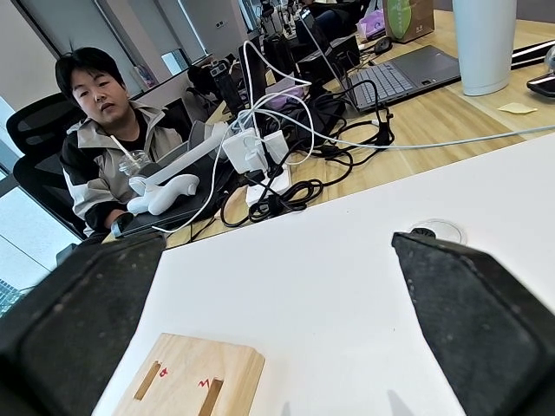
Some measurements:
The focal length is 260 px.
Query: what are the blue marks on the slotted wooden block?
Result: the marks on the wooden block are red, not blue.
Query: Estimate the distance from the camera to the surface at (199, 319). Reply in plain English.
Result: Maybe 0.347 m.
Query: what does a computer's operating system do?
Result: it manages the hardware and lets other programs run on the computer.
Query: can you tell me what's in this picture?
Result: a tilted view of an office, with dark gripper jaws over a white tabletop, a wooden block with slots at the bottom, and a person sitting behind a desk covered in tangled cables.
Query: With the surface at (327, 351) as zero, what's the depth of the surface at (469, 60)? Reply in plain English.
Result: Something like 0.207 m.
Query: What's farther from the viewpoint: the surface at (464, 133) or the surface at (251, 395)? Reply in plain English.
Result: the surface at (464, 133)
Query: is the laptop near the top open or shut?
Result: it's open
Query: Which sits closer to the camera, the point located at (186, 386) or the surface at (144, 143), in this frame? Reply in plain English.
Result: The nearer one is the point located at (186, 386).
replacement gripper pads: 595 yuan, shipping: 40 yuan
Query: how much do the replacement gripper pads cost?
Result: the replacement gripper pads cost 595 yuan.
